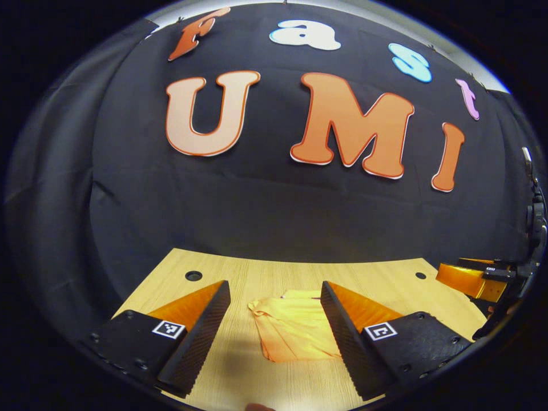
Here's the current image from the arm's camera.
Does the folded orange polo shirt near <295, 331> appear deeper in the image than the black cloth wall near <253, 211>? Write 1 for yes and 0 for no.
0
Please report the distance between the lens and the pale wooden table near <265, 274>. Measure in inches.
21
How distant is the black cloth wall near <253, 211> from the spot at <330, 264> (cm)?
35
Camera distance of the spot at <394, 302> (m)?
0.37
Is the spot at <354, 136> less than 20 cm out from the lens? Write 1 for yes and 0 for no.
0
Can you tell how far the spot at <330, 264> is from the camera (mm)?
606
